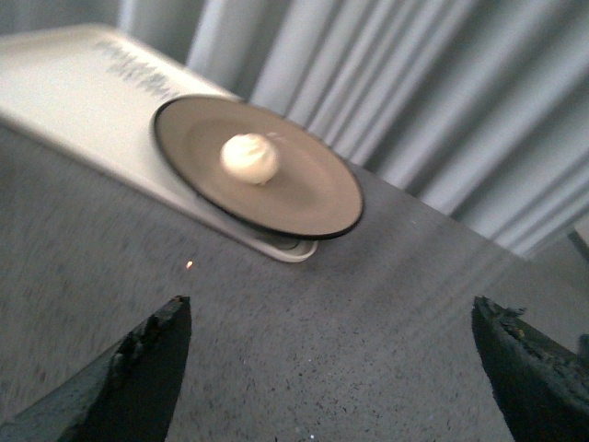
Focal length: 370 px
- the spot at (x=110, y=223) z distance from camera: 301 mm
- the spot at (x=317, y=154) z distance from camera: 467 mm
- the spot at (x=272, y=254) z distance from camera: 349 mm
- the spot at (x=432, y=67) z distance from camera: 513 mm
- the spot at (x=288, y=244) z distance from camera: 374 mm
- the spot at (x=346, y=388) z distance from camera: 278 mm
